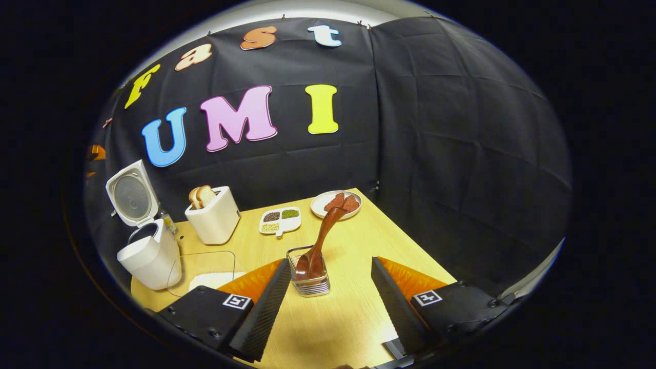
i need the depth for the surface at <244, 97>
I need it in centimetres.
Roughly 58.1 cm from the viewpoint.
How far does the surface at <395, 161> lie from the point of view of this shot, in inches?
35.0 in.
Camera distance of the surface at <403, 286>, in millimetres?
Looks like 83 mm.
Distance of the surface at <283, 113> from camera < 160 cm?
Yes.
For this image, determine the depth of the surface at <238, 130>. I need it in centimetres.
63.8 cm, roughly.
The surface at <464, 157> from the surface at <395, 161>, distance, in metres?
0.424 m or so.
